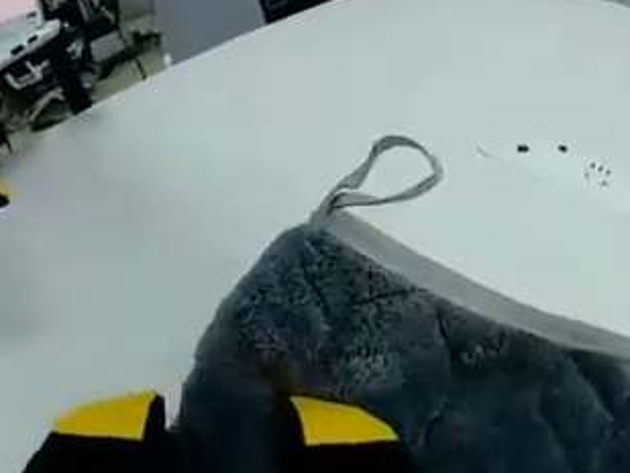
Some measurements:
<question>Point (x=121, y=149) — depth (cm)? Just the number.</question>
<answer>34.5</answer>
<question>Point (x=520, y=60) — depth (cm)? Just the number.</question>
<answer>35.0</answer>
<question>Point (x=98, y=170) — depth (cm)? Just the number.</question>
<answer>32.5</answer>
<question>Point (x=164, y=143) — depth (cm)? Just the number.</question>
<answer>33.7</answer>
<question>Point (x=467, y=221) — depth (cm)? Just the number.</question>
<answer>21.6</answer>
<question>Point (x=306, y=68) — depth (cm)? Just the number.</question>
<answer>40.6</answer>
